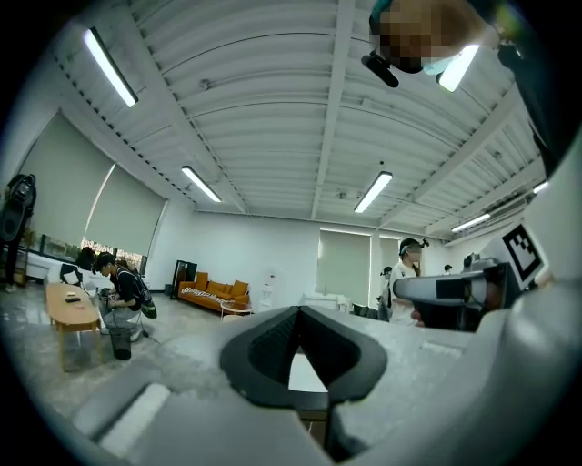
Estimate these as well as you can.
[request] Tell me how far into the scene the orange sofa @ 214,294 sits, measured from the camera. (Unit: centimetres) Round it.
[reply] 274 cm.
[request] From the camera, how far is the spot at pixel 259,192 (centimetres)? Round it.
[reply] 286 cm, roughly.
